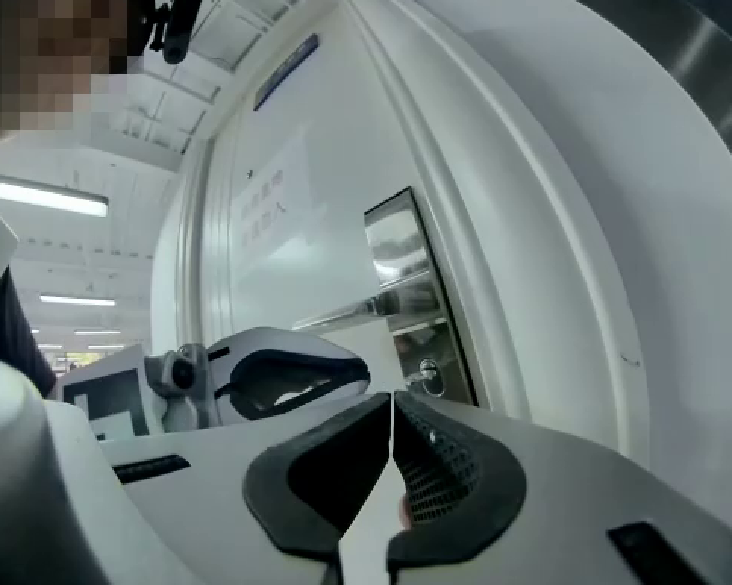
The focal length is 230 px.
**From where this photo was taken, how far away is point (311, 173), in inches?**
Looks like 13.6in.

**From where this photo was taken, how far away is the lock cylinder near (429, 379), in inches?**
Looks like 8.1in.

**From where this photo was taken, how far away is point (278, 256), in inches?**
Looks like 15.0in.

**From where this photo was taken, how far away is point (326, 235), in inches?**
Looks like 12.3in.

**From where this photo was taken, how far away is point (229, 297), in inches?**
Looks like 19.6in.

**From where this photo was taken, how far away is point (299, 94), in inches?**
Looks like 16.0in.

